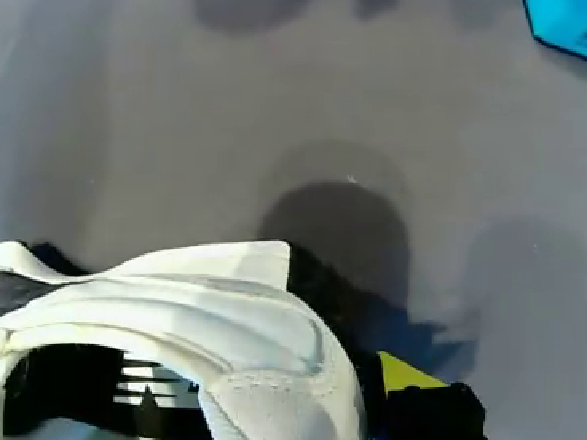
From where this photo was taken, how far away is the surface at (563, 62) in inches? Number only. 5.1
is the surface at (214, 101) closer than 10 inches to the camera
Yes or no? Yes.
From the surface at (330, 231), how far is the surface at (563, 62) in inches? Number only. 6.6
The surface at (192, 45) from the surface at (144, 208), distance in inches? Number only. 3.4
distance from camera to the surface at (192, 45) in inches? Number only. 6.2
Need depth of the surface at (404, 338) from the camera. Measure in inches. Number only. 5.6
